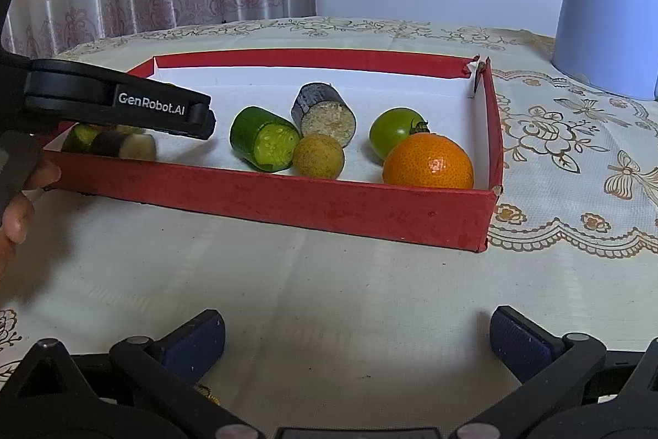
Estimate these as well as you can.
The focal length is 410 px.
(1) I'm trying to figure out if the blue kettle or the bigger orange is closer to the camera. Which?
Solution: the bigger orange
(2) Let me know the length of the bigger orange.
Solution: 0.040 m
